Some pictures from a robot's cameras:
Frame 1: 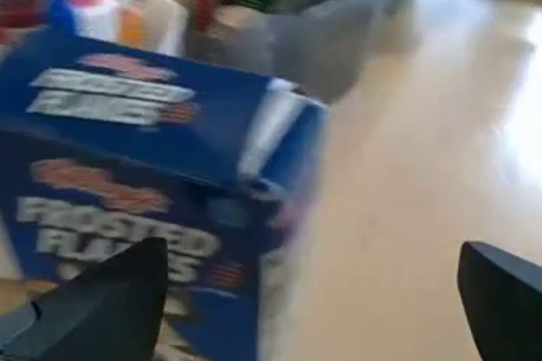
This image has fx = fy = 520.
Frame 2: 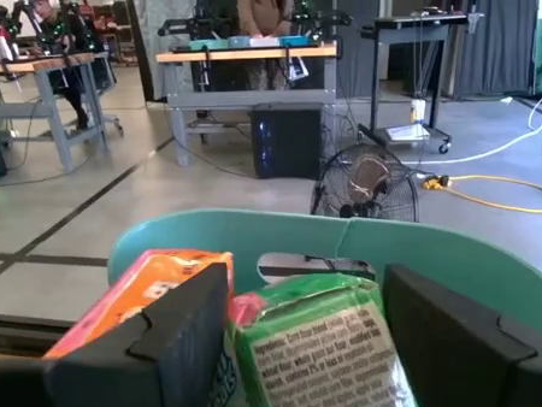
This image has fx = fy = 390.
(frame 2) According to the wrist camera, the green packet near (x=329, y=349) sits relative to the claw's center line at 0.4 inches down.
